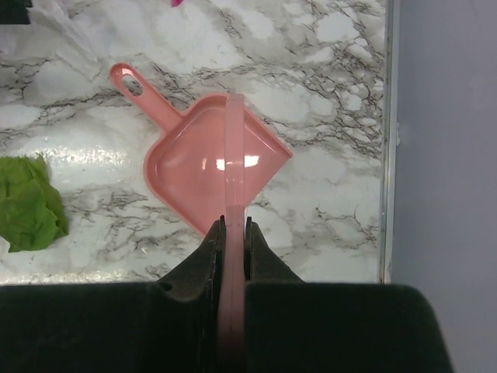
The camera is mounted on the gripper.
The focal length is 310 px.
Q1. Which direction, right or left, gets the pink dustpan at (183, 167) over to the green scrap?
A1. left

Q2. Moving the green scrap toward the handle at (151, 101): is that a move to the left or to the right in this view?
A2. right

Q3. Measured from the handle, is the green scrap up or down in the camera frame?
A3. down

Q4. Answer up or down. In the frame, which way is the pink dustpan from the handle?
A4. down

